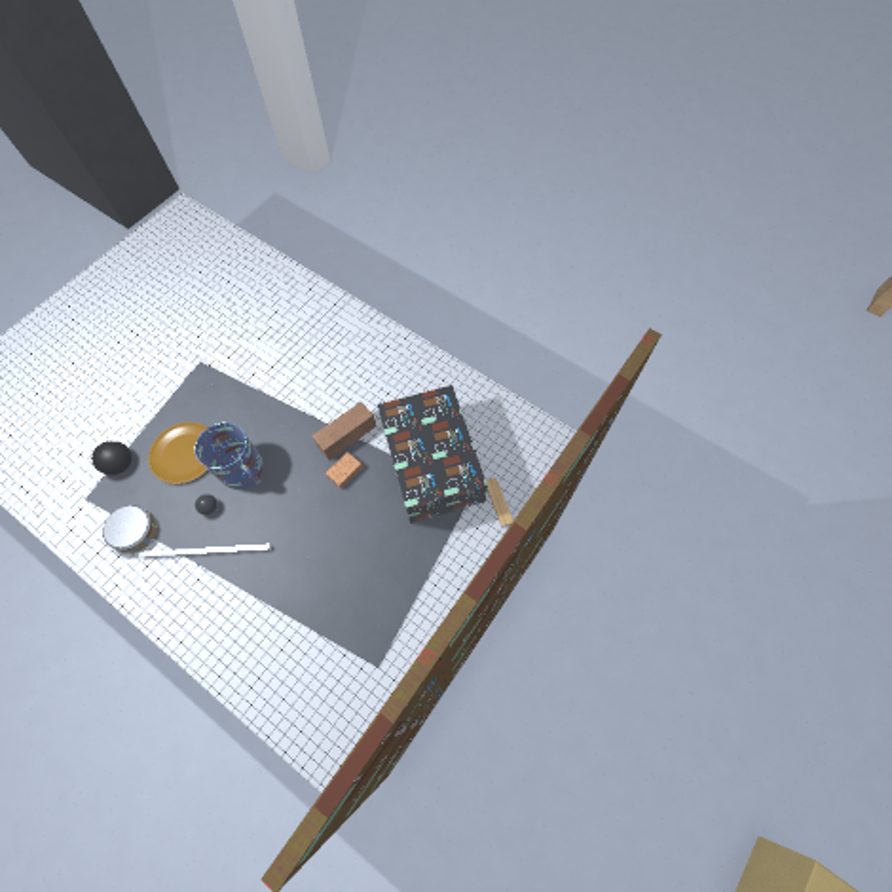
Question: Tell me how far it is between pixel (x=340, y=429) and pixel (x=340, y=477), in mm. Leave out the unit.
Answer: 91

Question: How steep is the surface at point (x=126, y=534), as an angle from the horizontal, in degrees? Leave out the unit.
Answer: 1

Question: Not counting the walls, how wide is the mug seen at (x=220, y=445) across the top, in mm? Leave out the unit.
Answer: 89

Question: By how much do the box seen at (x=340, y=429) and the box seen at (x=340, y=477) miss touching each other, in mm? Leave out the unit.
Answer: 17

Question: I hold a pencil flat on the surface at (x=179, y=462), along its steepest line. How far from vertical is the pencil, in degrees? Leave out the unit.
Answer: 90

